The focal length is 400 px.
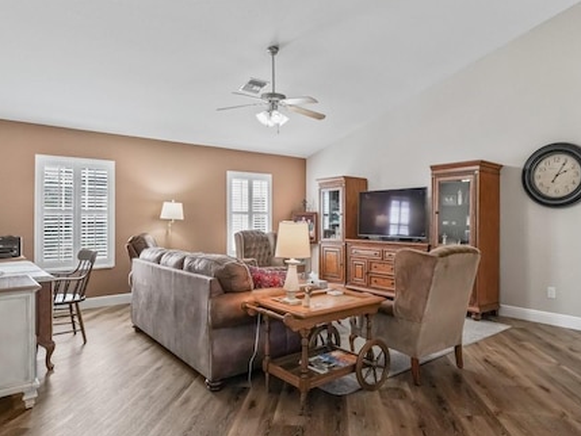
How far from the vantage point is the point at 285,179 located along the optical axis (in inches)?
306

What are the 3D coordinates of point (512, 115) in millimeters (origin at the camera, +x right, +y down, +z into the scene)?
(2737, -1259, 4668)

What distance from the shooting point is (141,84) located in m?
4.76

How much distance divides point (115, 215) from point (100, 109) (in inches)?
60.4

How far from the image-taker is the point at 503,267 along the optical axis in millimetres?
4790

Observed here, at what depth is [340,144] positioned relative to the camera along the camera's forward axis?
282 inches

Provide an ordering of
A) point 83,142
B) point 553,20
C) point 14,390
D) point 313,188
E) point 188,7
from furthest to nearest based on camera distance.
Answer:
point 313,188 → point 83,142 → point 553,20 → point 188,7 → point 14,390

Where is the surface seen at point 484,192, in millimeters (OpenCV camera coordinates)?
(2332, -302, 4603)

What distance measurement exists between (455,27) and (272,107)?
2234 millimetres

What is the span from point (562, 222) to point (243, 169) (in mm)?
4993

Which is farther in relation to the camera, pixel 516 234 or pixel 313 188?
pixel 313 188

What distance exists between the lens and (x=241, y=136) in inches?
259

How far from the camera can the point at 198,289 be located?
10.3 feet

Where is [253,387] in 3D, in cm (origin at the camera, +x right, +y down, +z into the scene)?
(-25, 123, 299)

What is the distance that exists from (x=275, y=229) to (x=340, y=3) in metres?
4.62

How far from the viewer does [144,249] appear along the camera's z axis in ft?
15.6

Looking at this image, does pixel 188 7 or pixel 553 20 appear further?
pixel 553 20

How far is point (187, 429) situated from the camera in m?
2.46

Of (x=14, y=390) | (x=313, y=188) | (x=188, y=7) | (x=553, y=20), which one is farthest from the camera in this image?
(x=313, y=188)

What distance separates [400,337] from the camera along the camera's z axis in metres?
3.01

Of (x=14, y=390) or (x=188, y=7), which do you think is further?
(x=188, y=7)

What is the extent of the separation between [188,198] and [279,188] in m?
1.75

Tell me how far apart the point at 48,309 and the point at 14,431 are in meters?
1.14
